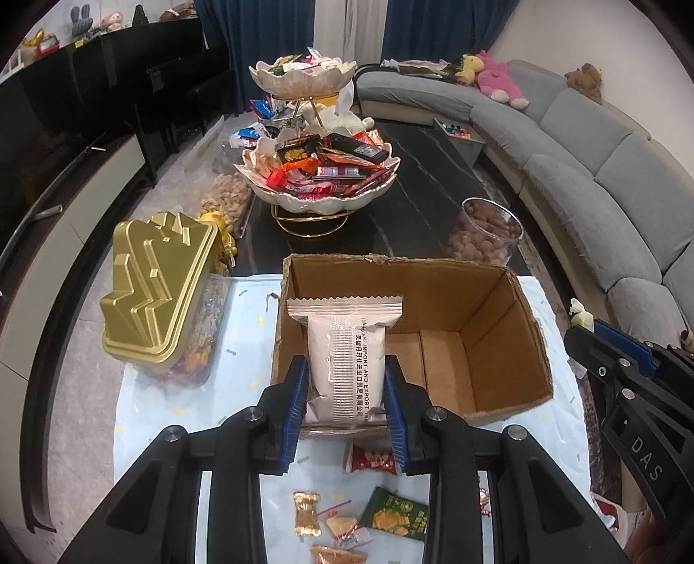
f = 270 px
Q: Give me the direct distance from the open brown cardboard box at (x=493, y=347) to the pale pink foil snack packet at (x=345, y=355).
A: The distance is about 25.1 centimetres.
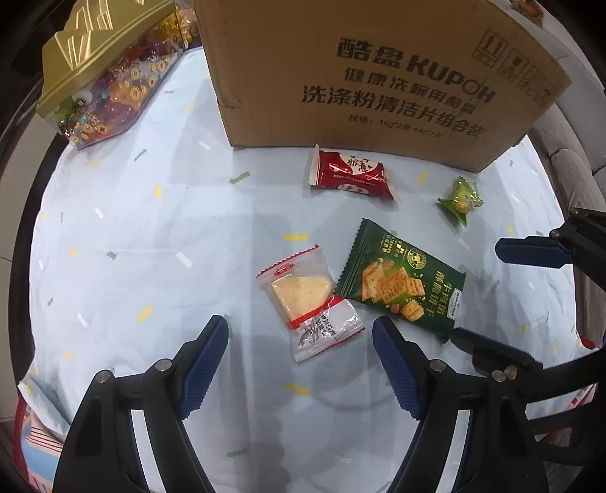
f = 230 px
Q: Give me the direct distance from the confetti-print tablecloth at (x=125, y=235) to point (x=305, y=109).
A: The distance is about 15.7 centimetres.
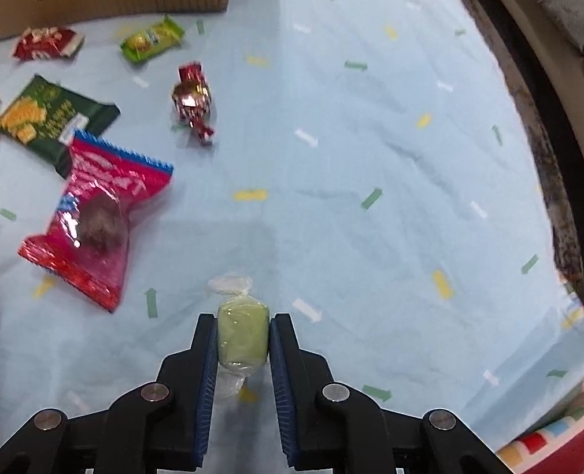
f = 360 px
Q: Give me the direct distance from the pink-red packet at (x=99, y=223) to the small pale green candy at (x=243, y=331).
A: The distance is about 8.4 centimetres.
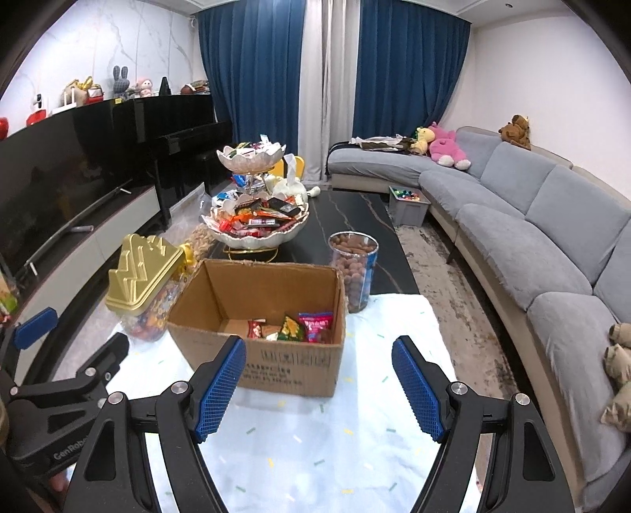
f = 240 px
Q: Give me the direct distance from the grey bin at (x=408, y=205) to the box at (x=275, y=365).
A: The distance is about 161.7 centimetres.
